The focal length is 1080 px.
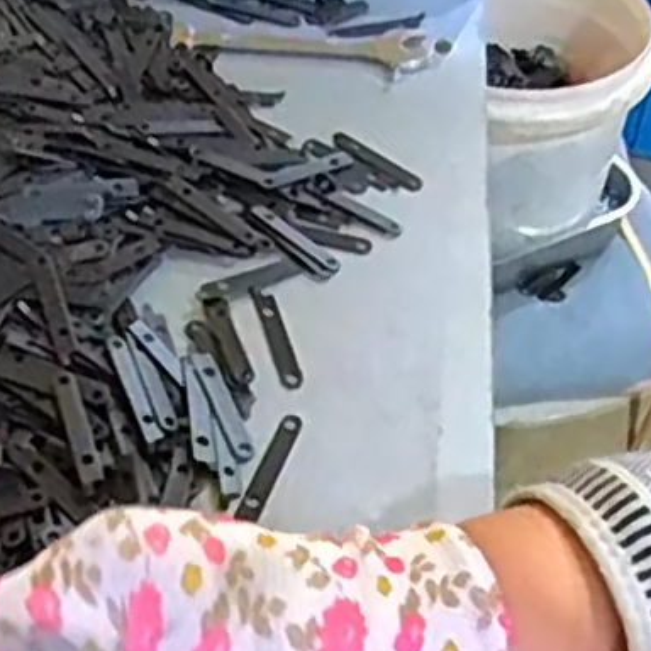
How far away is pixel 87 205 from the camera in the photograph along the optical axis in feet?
1.538

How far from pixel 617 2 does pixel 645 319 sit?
0.227 m

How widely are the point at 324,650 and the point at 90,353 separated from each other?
0.630ft

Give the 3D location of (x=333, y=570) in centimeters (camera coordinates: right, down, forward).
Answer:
(0.2, 6.3, 27.7)

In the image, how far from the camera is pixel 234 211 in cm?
48.1

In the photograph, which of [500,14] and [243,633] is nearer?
[243,633]

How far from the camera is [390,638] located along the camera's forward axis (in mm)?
270

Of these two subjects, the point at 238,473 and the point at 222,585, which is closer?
the point at 222,585

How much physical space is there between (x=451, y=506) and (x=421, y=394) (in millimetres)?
50

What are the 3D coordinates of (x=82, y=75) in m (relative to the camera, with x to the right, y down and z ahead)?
(-0.119, -0.123, 0.526)

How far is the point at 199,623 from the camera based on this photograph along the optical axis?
25.8 centimetres

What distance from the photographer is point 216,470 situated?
39.6 centimetres

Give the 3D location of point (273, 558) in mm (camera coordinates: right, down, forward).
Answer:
(-13, 59, 276)

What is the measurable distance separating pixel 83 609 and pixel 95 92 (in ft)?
1.044

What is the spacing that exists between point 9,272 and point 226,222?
97 mm

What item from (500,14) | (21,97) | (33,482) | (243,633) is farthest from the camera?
(500,14)

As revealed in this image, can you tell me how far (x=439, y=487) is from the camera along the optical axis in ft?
1.293

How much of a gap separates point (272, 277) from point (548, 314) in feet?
1.226

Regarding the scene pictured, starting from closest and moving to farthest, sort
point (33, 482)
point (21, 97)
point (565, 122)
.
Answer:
1. point (33, 482)
2. point (21, 97)
3. point (565, 122)

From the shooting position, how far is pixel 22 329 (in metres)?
0.421

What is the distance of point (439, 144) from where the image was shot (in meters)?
0.519

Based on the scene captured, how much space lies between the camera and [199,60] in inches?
21.82
